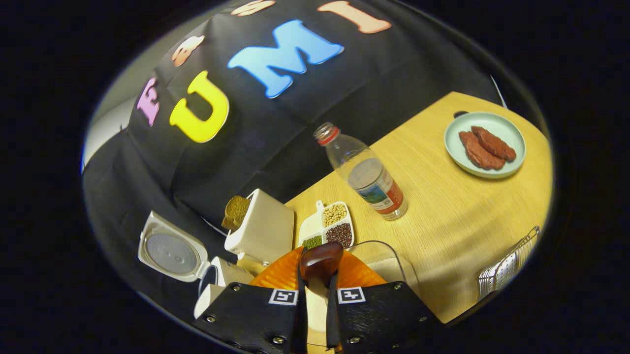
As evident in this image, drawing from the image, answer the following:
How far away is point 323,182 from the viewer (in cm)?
56.9

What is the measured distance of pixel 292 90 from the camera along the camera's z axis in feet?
1.529

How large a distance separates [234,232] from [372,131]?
0.579m

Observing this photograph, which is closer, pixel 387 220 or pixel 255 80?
pixel 387 220

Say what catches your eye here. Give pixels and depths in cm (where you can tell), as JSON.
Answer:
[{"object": "toaster", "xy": [263, 227], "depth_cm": 38.0}, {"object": "plastic bottle", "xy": [366, 174], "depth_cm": 20.9}, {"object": "pale green plate", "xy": [485, 143]}, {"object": "clear container", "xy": [381, 258]}, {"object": "rice cooker", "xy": [172, 253]}, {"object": "wooden table", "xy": [457, 216]}]

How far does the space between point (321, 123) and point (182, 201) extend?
90.8 centimetres

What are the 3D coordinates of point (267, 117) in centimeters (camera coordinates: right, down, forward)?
(-17.8, -26.0, 52.5)

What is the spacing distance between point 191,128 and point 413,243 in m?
0.883

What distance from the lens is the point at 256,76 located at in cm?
43.1

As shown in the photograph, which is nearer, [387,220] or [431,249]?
[431,249]

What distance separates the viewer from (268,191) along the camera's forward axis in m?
0.713

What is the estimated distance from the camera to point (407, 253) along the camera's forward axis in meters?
0.205

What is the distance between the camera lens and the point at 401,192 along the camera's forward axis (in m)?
0.244

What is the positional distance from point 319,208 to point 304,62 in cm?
56.2

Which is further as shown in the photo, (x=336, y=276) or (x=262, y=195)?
(x=262, y=195)

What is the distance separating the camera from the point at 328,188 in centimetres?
51.7

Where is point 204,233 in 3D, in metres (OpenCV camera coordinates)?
(-0.722, 0.396, 0.778)

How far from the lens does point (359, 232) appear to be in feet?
1.032
